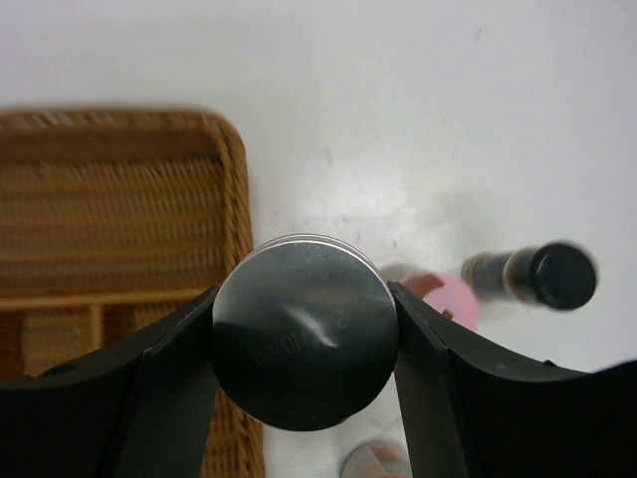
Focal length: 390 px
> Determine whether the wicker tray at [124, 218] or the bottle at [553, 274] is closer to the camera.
bottle
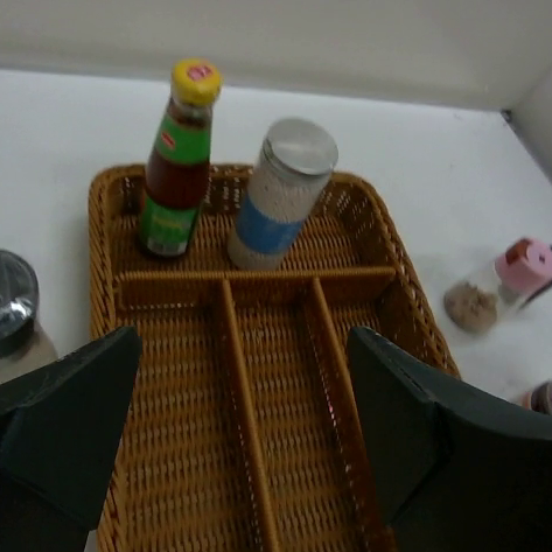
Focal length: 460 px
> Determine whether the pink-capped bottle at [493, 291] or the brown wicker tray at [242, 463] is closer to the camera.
brown wicker tray
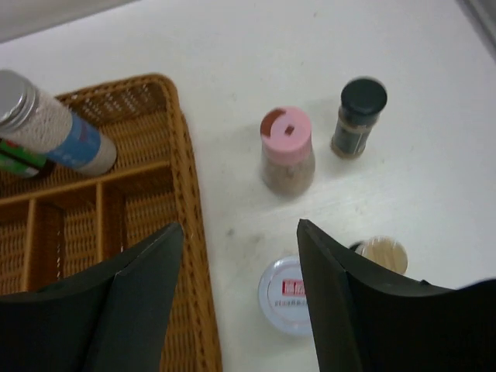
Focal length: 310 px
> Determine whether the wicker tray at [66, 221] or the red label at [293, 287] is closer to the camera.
red label
